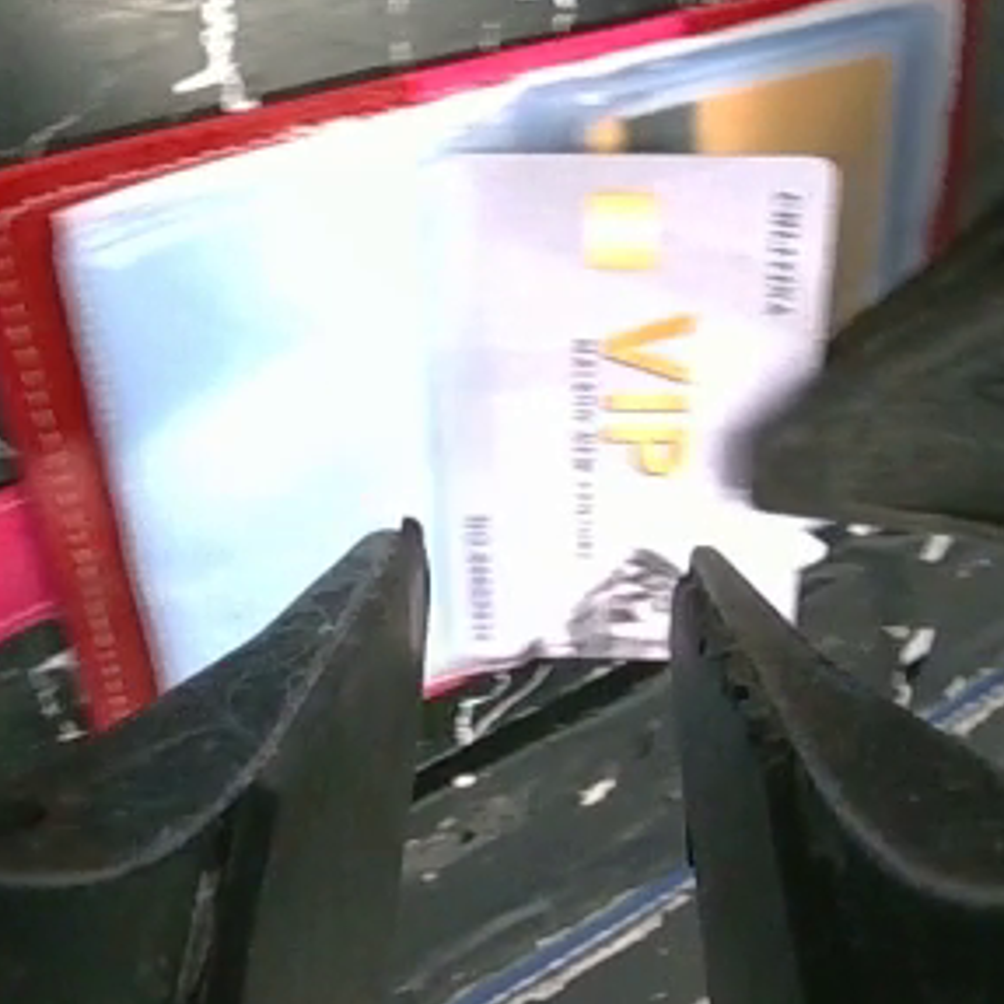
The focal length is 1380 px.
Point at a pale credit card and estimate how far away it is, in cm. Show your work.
Position in the image: (627, 302)
Edges: (435, 409), (764, 409)
Size in pixels = 764 - 435 = 329 px
Physical size: about 4.7 cm
Depth = focal length * physical size / size in pixels = 1380 * 4.7 / 329 = 19.7 cm
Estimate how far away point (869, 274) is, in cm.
23.7
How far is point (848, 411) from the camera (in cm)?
18.7
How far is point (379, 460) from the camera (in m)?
0.197
